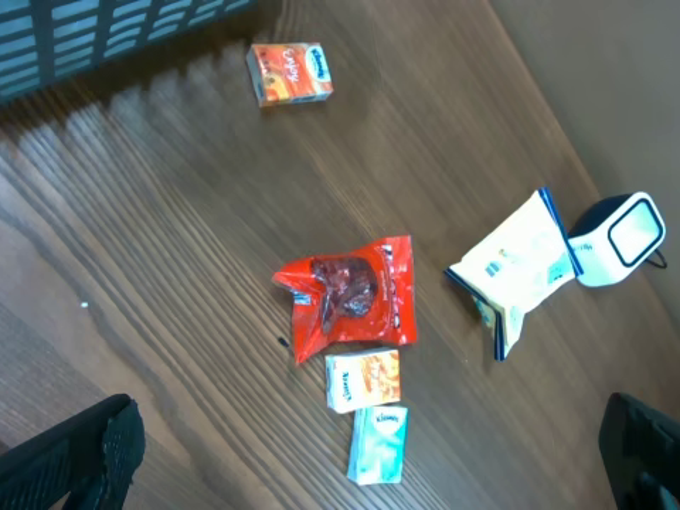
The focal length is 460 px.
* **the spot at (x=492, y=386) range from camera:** 55.4 cm
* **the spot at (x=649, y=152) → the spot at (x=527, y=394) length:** 38.4 cm
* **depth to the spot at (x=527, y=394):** 58.0 cm
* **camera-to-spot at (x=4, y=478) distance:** 6.6 cm
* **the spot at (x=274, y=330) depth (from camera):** 43.7 cm
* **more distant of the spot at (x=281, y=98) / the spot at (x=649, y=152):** The spot at (x=649, y=152)
